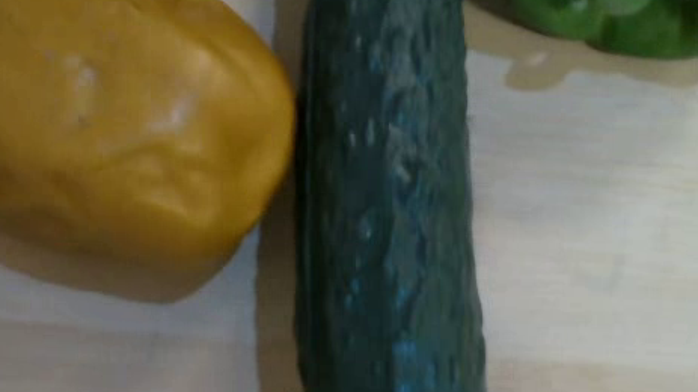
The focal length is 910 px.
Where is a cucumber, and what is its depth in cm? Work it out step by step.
Position in the image: (389, 306)
Opposite edges: (297, 263), (473, 257)
Span in the image = √((473 - 297)² + (263 - 257)²) = 176 px
Physical span ≈ 3.2 cm
Distance from the camera = focal length · physical span / span in the image = 910 · 3.2 / 176 = 16.5 cm
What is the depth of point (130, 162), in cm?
17.6
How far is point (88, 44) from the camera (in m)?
0.174
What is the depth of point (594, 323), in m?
0.224
